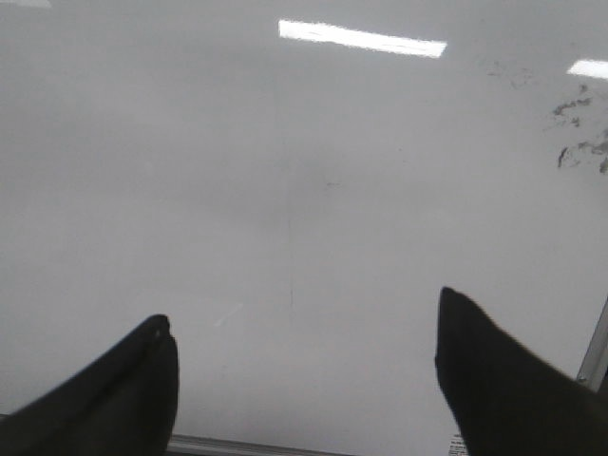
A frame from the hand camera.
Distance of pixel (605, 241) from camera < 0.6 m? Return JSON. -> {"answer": true}
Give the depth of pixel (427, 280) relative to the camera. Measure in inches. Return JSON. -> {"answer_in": 14.3}
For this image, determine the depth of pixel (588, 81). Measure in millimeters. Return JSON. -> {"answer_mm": 308}
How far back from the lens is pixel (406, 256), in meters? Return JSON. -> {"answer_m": 0.357}
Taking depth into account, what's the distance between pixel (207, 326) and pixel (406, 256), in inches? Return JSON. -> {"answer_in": 6.7}
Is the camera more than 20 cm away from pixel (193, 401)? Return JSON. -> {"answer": true}
